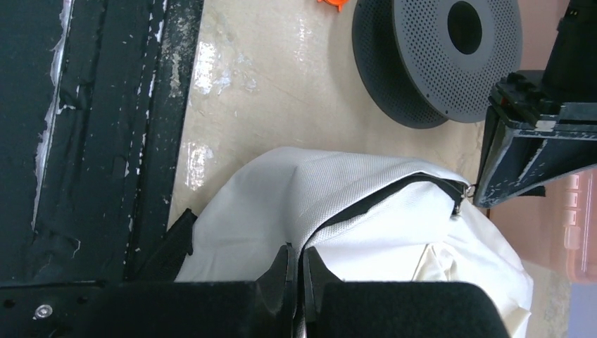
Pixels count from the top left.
1. If I'm looking through this camera, how far away is point <429, 133>?
(A) 27.1 inches
(B) 15.3 inches
(C) 48.0 inches
B
2. What's the 3D distance point <160, 153> to point <429, 133>?
(A) 12.3 inches
(B) 6.3 inches
(C) 3.2 inches
A
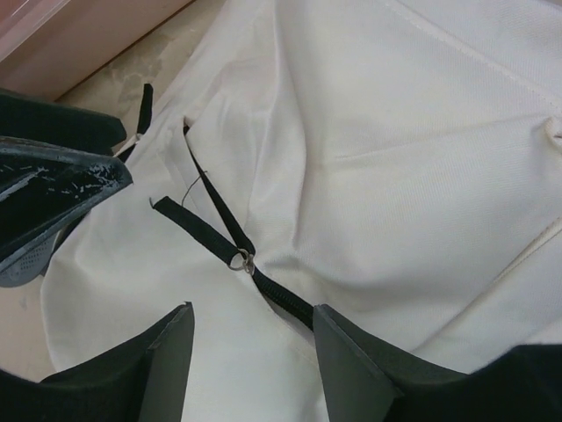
3. If I'm looking through this camera, how far away is point <286, 286>?
(A) 13.3 inches
(B) 8.3 inches
(C) 34.2 inches
(D) 21.3 inches
B
4. What's the 3D distance point <546, 258> to point <286, 286>?
(A) 2.4 inches
(B) 5.0 inches
B
